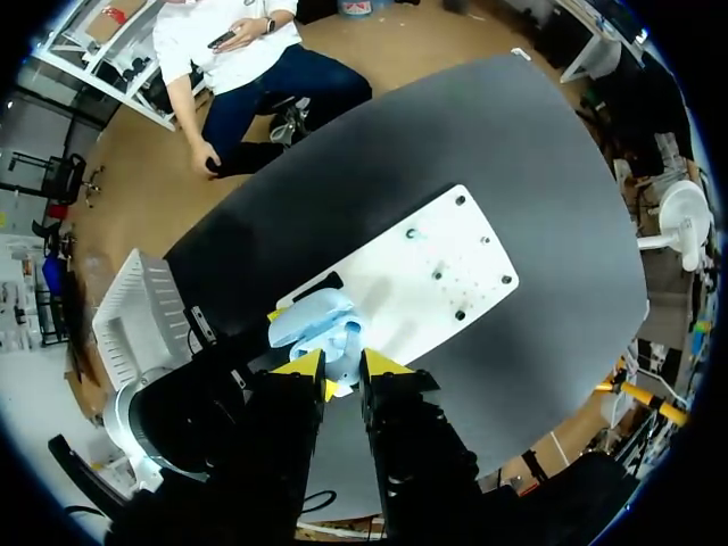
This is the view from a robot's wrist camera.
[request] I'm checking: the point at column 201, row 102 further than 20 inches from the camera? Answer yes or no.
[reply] Yes
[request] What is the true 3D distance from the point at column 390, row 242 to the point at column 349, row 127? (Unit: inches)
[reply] 7.1 inches
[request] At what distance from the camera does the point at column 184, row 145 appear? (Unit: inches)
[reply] 48.9 inches
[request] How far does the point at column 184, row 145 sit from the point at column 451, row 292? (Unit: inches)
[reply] 72.4 inches
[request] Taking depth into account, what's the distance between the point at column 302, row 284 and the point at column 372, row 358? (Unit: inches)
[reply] 9.0 inches
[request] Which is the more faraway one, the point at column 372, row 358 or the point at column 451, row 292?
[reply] The point at column 451, row 292
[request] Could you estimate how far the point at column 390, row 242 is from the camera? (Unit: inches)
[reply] 11.5 inches
